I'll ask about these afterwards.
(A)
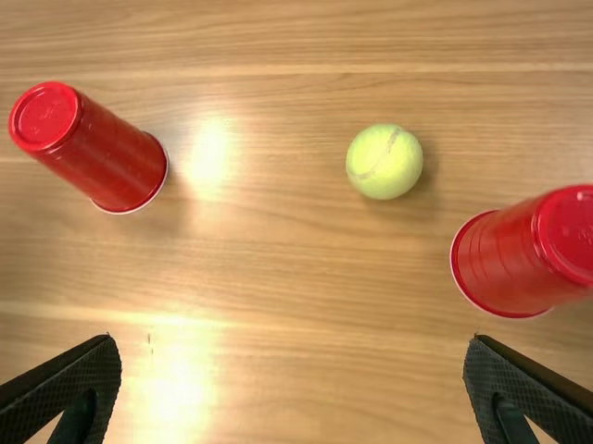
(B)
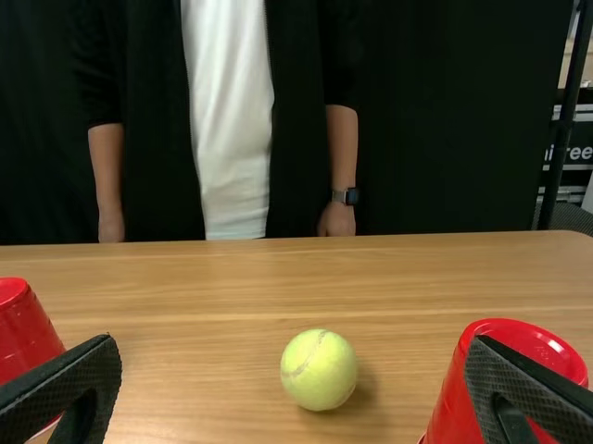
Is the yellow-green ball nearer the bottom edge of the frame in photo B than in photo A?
Yes.

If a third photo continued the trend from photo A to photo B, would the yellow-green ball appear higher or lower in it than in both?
Lower.

